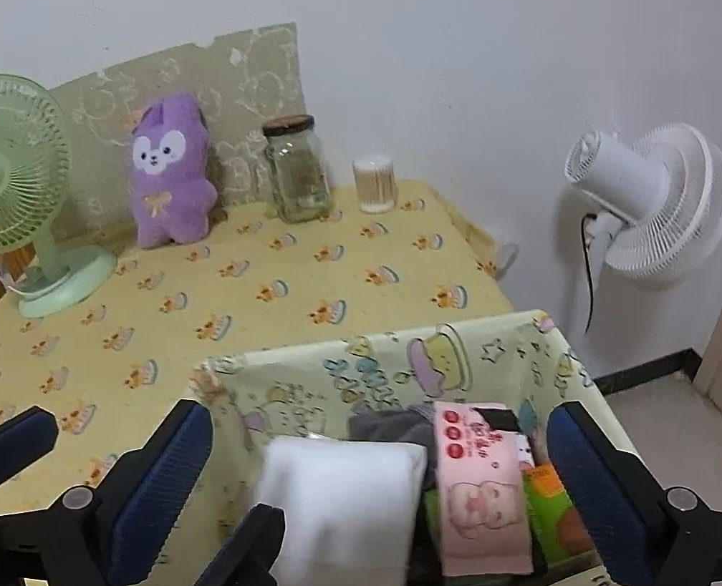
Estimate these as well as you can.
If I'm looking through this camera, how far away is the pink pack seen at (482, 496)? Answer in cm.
17.0
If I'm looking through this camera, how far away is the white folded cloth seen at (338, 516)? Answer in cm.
15.7
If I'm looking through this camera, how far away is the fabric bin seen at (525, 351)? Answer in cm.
23.5
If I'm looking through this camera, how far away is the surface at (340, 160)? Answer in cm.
67.6
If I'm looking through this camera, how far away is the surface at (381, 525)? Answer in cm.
15.5
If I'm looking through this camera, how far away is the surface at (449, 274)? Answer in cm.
44.7
